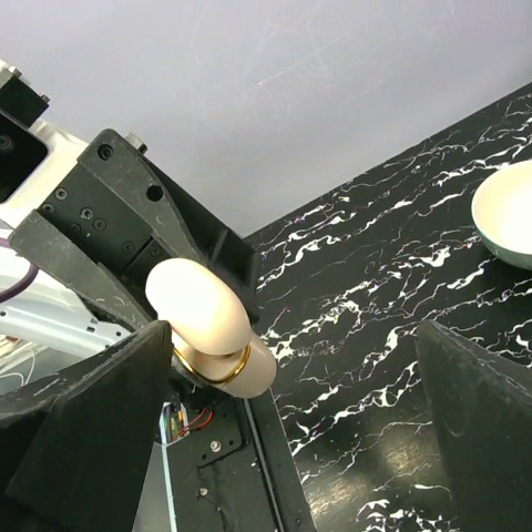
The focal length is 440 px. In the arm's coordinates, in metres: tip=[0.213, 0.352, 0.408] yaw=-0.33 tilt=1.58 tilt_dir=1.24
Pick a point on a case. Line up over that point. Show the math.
Case: pixel (217, 326)
Going straight down, the gripper lands at: (435, 528)
Offset right in the image ≈ -0.019 m
Offset up in the image ≈ -0.006 m (as if seen from straight overhead; perspective puts the point's pixel above the landing spot)
Image right, in the arm's axes = (cos(yaw), sin(yaw)) = (cos(-0.33), sin(-0.33)) = (0.946, -0.324)
Image up, in the arm's axes = (-sin(yaw), cos(yaw)) = (0.324, 0.946)
Move = offset right * image right + offset up * image up = -0.019 * (0.946, -0.324) + (-0.006) * (0.324, 0.946) = (-0.020, 0.000) m
Goal = tip + move = (0.213, 0.352) + (-0.020, 0.000) = (0.193, 0.352) m
Distance to move = sqrt((-0.020)^2 + 0.000^2) = 0.02000 m
Lined up to begin with (within 0.02 m)? 0.02000 >= 0.02, so no
